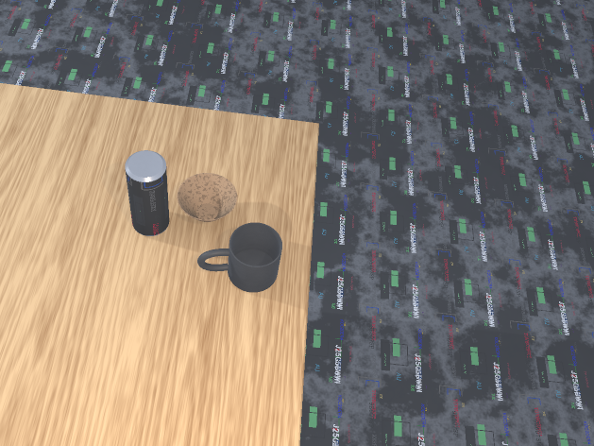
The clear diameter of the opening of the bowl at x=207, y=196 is 8.3 cm.
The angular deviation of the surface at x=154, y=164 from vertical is 90 degrees.
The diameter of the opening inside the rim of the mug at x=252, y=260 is 6.8 cm.
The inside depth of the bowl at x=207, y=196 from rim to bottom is 3.9 cm.
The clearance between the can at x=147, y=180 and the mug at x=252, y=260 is 8.3 cm.
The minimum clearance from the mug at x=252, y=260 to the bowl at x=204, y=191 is 3.9 cm.
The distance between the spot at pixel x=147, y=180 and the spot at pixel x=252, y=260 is 19.5 cm.
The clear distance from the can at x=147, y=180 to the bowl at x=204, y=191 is 1.3 cm.
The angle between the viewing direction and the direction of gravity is 35 degrees.
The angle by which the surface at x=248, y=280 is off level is 90 degrees.
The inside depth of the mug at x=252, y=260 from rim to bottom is 6.6 cm.
